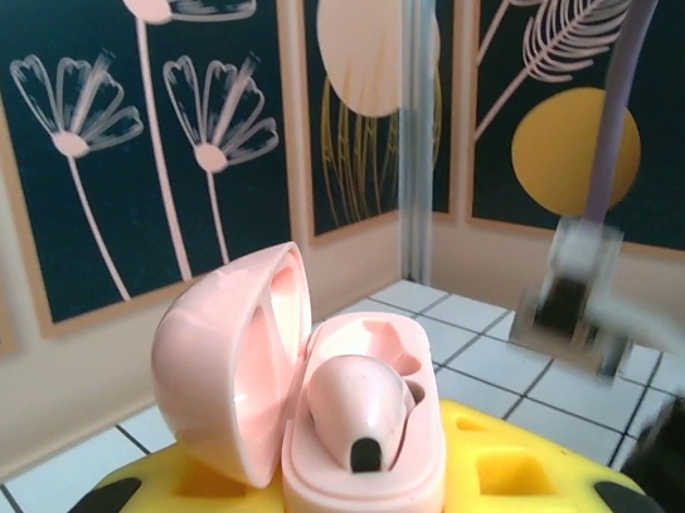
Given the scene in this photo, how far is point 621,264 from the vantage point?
0.68 metres

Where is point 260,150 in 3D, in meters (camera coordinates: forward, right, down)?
(0.621, -0.102, -0.133)

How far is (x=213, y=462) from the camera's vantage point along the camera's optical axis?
0.06 m

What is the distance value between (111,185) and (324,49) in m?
0.34

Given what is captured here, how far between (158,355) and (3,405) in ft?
1.65

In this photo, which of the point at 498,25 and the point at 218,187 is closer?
the point at 218,187

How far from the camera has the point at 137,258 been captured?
1.740 ft

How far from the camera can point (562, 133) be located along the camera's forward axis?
2.262 ft

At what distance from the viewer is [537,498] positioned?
0.06m

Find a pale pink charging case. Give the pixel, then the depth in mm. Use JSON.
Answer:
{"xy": [363, 502], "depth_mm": 57}

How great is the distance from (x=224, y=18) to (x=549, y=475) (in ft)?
1.92

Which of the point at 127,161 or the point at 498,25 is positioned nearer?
the point at 127,161

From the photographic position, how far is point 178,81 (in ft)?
1.72

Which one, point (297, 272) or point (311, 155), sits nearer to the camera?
point (297, 272)

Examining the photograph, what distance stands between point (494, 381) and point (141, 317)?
1.297 feet

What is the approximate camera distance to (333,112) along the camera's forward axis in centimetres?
70.2

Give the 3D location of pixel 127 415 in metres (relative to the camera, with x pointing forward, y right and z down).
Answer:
(0.540, -0.228, 0.169)

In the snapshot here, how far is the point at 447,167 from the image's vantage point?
0.83 meters
